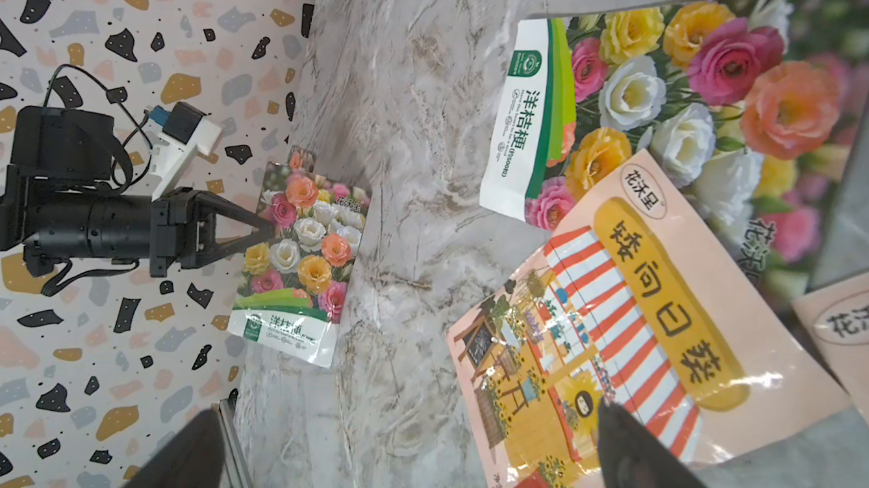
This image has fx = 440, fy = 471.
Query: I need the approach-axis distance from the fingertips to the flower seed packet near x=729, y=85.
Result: 11.8 centimetres
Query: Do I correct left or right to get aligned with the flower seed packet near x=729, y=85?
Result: right
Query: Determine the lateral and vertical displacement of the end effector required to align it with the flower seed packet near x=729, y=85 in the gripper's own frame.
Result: right: 13.1 centimetres and up: 4.0 centimetres
